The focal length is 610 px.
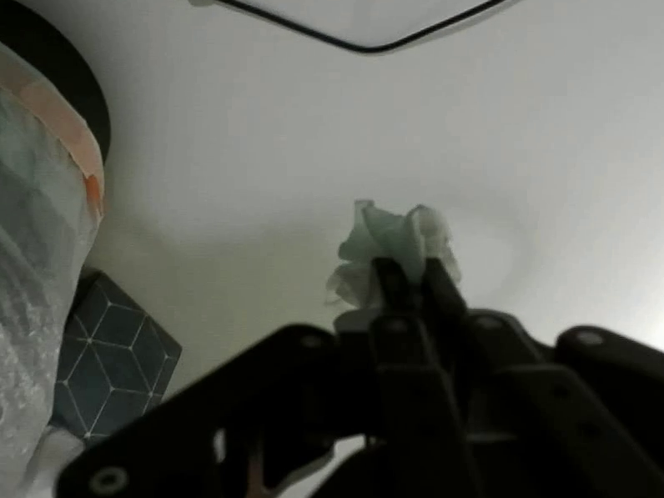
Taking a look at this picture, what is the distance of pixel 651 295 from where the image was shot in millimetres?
492

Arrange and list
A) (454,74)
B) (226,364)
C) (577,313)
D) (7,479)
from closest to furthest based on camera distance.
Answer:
(226,364)
(7,479)
(454,74)
(577,313)

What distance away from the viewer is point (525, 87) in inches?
15.39

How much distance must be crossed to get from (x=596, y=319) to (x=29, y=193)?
0.434 meters

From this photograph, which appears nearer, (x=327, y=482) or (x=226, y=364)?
(x=327, y=482)

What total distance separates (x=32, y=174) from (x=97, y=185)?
0.090 m

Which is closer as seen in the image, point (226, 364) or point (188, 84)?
point (226, 364)

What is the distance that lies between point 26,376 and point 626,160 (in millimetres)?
380

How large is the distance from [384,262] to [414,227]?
0.044 feet

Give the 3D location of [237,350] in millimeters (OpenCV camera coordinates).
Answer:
(-90, 97, 578)

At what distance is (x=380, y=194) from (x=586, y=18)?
0.171m

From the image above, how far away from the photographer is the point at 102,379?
482 mm

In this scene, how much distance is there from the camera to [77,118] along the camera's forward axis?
34.5 centimetres

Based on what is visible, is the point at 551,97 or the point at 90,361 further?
the point at 90,361

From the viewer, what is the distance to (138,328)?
1.764 ft

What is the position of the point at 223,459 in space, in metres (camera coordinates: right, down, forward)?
(-0.017, 0.033, 0.095)

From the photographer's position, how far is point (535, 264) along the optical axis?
18.96 inches

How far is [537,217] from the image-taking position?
0.454 meters

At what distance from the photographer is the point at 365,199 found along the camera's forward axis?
1.495 ft

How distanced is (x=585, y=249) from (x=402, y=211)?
0.139 meters

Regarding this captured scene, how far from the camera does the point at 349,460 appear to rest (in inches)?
3.67

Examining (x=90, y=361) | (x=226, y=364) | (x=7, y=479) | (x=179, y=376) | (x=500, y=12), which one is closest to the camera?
(x=226, y=364)

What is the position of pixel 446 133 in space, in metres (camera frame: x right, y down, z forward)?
(0.076, -0.078, 0.416)
